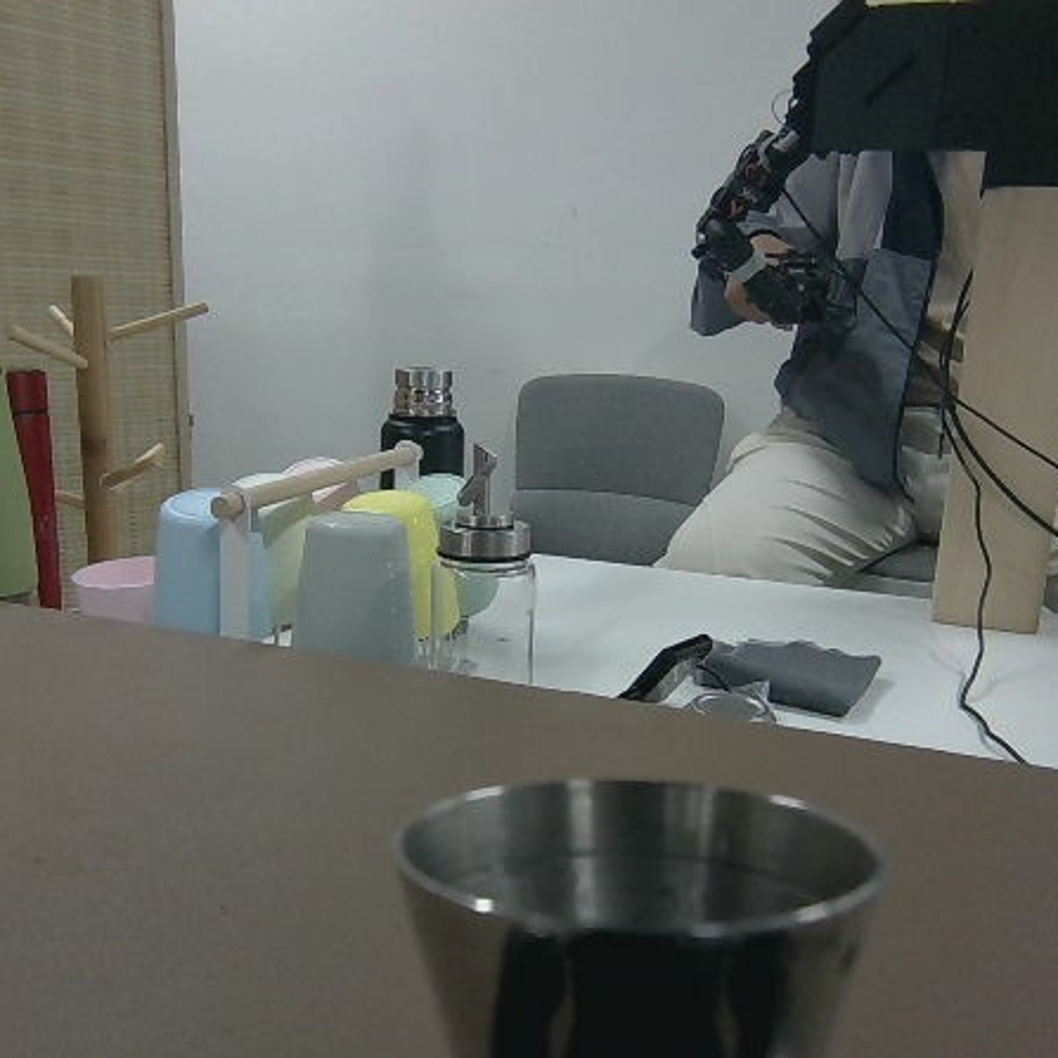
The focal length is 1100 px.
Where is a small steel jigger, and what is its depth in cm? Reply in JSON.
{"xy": [640, 950], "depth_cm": 19.2}
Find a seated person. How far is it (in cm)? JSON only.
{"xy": [860, 379], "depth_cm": 137.8}
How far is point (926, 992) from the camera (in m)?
0.309
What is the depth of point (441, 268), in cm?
246.4
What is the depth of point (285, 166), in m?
2.517
